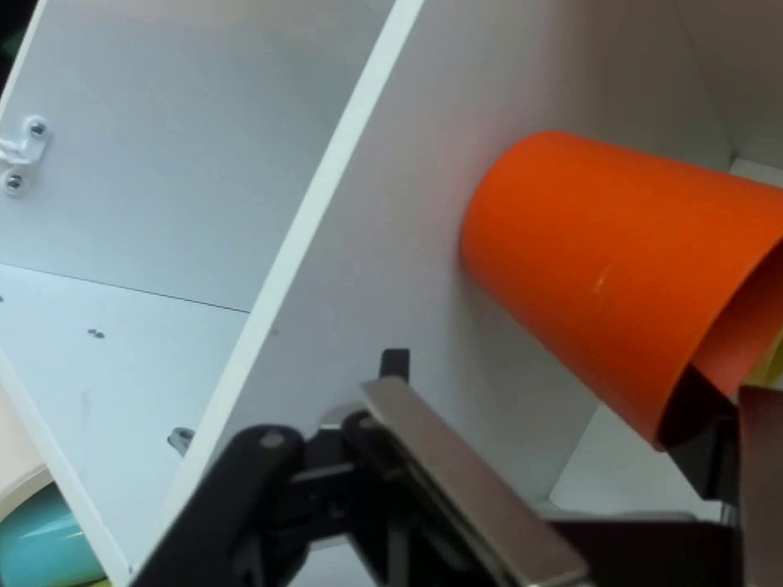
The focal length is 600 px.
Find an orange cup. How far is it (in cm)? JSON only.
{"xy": [645, 255], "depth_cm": 14.4}
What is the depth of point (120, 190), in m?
0.36
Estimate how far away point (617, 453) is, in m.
0.36
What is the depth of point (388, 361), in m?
0.15
